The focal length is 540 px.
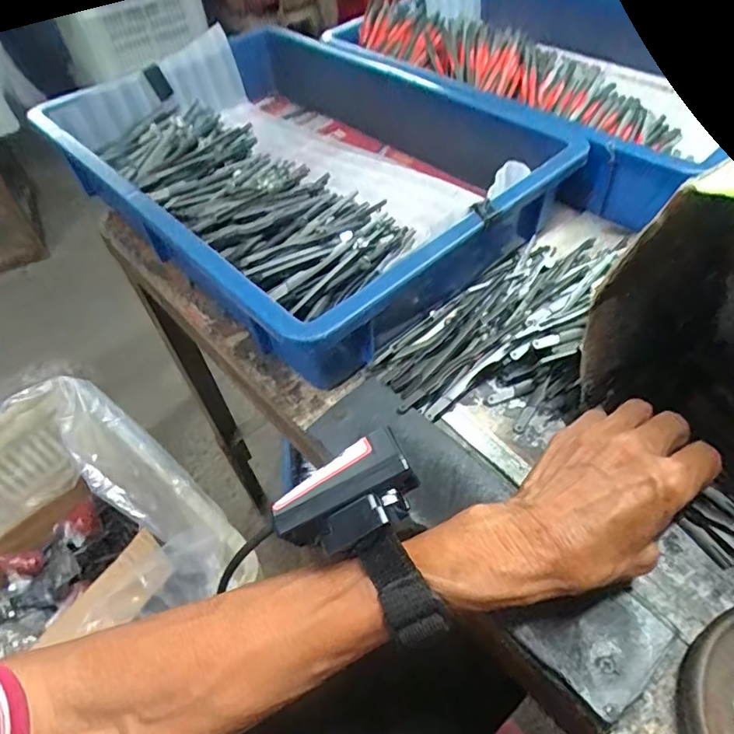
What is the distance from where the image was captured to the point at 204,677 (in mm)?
222

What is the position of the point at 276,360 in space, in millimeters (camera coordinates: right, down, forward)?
(-64, -5, 380)

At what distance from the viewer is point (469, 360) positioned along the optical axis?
34.9 centimetres

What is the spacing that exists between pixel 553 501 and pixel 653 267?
0.149 metres

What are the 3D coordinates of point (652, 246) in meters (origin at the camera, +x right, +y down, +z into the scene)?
(0.157, -0.066, 0.294)

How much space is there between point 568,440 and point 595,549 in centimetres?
5.7

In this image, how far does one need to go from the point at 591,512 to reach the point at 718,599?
98 millimetres

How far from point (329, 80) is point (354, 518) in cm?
46.6

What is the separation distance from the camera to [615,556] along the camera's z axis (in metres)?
0.234

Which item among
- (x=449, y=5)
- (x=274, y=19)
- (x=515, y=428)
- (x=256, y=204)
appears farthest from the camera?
(x=274, y=19)

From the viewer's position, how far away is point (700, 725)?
22.7 centimetres

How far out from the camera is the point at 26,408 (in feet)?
2.382

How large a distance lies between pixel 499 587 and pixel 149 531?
0.626 metres

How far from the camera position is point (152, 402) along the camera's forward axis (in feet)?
3.782

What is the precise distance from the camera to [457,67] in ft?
1.686

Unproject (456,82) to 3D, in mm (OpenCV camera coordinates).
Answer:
(84, -270, 509)

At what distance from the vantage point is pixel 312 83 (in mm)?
570

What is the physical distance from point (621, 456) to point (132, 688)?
23.1 cm

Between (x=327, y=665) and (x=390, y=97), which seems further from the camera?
(x=390, y=97)

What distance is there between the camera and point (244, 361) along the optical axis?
38.8 cm

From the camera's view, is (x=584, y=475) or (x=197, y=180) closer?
(x=584, y=475)

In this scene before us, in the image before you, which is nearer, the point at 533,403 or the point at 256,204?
the point at 533,403

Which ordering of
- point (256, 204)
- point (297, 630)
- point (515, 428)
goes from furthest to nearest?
1. point (256, 204)
2. point (515, 428)
3. point (297, 630)
